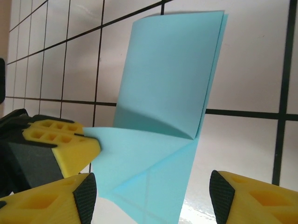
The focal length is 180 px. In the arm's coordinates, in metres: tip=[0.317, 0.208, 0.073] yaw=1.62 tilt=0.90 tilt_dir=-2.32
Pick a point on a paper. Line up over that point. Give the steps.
Paper: at (172, 74)
Spot straight below the gripper: (206, 166)
Offset right in the picture: about -0.024 m
Offset up in the picture: about 0.077 m
Picture right, in the arm's axes = (cos(yaw), sin(yaw)) = (cos(1.62), sin(1.62)) = (-0.049, 0.999)
Picture up, in the arm's axes = (-sin(yaw), cos(yaw)) = (-0.999, -0.049)
Move = offset right * picture right + offset up * picture up = -0.024 * (-0.049, 0.999) + 0.077 * (-0.999, -0.049) = (-0.076, -0.028) m
Target = tip + move = (0.317, 0.208) + (-0.076, -0.028) = (0.241, 0.180) m
Length of the move = sqrt((-0.076)^2 + (-0.028)^2) = 0.081 m
Lined up before moving (within 0.02 m)? 0.081 >= 0.02, so no
